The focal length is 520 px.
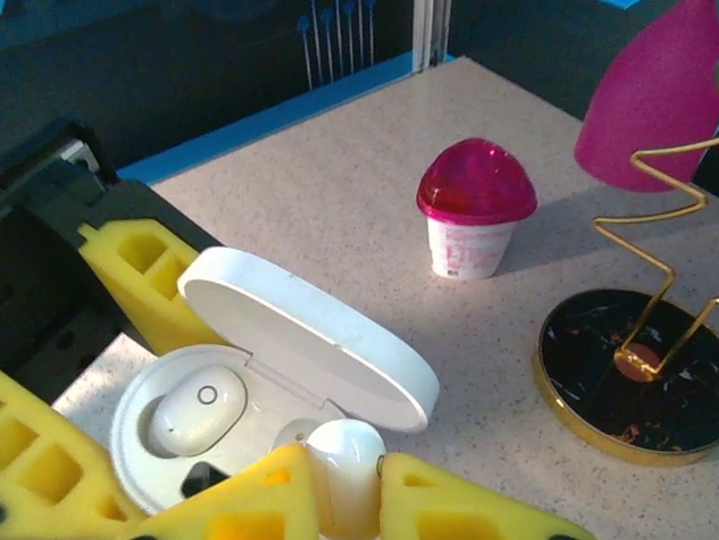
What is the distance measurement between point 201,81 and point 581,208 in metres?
0.489

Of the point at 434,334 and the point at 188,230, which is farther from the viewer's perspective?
the point at 434,334

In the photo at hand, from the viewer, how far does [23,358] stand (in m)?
0.151

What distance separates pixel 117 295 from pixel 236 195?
0.489m

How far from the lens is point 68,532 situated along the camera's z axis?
0.332ft

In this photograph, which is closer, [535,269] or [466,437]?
[466,437]

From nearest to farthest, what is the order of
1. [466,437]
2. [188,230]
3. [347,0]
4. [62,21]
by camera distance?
[188,230] → [466,437] → [62,21] → [347,0]

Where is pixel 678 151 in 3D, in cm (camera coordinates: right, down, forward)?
(18.8, -7.0, 31.1)

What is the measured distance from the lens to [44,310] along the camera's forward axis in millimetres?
152

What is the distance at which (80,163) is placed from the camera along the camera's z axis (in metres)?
0.152

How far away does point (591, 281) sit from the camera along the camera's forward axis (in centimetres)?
50.1

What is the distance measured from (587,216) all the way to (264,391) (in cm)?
52.3

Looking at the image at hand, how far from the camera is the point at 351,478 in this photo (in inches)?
3.31

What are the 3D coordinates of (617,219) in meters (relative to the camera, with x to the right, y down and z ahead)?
(0.177, -0.035, 0.361)

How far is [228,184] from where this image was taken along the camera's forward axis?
2.042ft

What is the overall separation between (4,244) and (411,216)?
1.531 ft

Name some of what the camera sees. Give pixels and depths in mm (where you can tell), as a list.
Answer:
- gold wire stand (649, 313)
- pink-lidded cup (477, 211): 427 mm

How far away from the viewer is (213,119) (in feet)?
2.338
